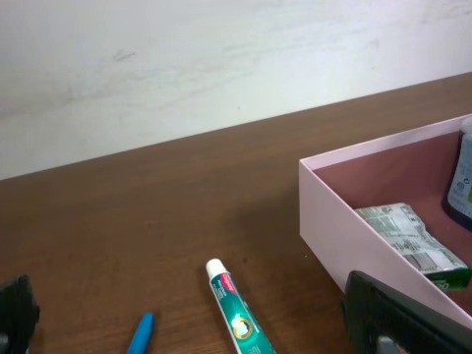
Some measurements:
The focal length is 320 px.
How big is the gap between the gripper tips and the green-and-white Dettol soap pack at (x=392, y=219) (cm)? 26.5 centimeters
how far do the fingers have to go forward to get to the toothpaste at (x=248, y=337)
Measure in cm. 8.8 centimeters
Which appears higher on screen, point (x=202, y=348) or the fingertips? the fingertips
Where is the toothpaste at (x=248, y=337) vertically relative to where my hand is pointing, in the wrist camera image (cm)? down 13.8 centimeters
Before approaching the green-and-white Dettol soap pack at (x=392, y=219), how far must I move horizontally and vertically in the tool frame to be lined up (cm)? right 18.3 centimeters and down 8.8 centimeters
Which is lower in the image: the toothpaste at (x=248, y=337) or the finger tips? the toothpaste at (x=248, y=337)
